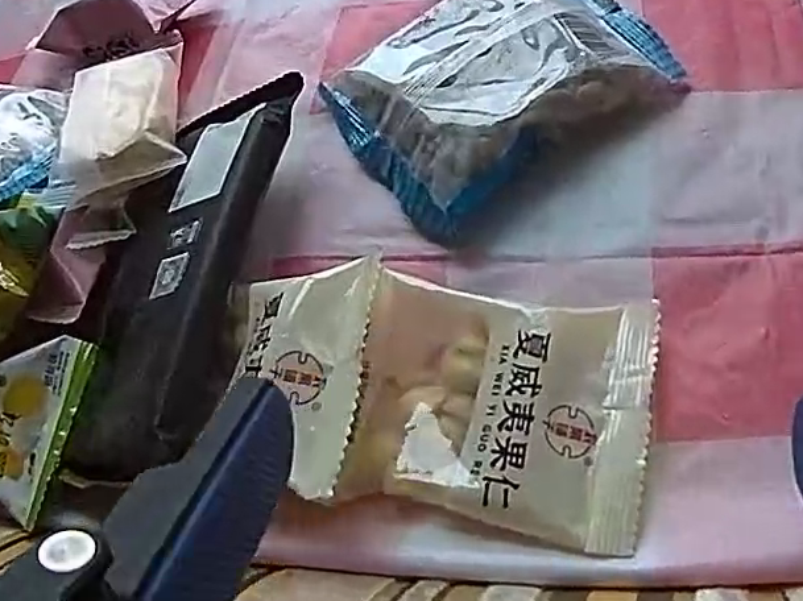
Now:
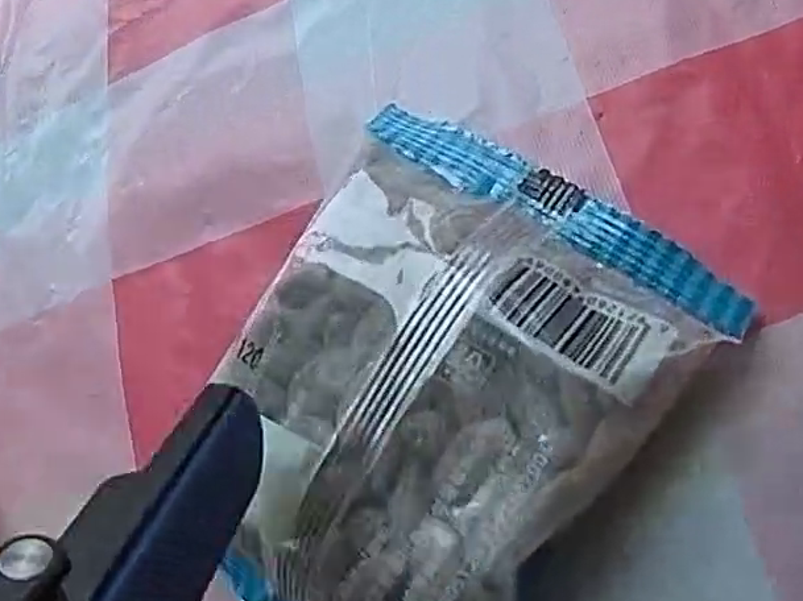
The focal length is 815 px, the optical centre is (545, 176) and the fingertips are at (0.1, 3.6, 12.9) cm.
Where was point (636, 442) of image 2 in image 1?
[605, 104]
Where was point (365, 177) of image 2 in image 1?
out of view
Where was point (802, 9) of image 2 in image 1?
out of view
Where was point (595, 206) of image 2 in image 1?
[622, 13]
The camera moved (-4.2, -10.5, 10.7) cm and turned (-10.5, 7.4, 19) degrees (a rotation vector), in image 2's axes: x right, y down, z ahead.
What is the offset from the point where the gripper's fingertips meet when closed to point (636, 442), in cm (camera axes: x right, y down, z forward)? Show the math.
In image 1: (605, 104)
Lens distortion: small
With the camera's turn undone = (605, 104) rotated by (10.5, -7.4, -19) degrees = (449, -47)
Disparity in y = -47 - 442 = -489 px
Pixels from centre = -47 - 176 = -223 px
Depth = (focal length * move down - pixels from centre * move ahead) / disparity = (815 * (-10.5) - (-223) * 10.7) / (-489) = (-8557.5 - (-2386.1)) / (-489) = -6171.4 / (-489) = 12.6 cm
Right of the camera: about 1.5 cm
Down from the camera: about 4.3 cm
From the fingertips = (right, down, depth) - fingertips = (1.5, 4.3, 12.6) - (0.1, 3.6, 12.9) = (1.4, 0.7, -0.3) cm
Would the fingertips close on that exact spot? yes
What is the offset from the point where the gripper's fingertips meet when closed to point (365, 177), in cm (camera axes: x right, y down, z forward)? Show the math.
In image 1: out of view, so can't triangulate
Depth by eye: about 14.4 cm
Right of the camera = (x - centre x) * depth / focal length = (365 - 545) * 14.4 / 815 = -3.2 cm
Down from the camera = (y - centre y) * depth / focal length = (177 - 176) * 14.4 / 815 = 0.0 cm
From the fingertips = (right, down, depth) - fingertips = (-3.2, 0.0, 14.4) - (0.1, 3.6, 12.9) = (-3.3, -3.6, 1.5) cm
Would the fingertips close on that exact spot? no
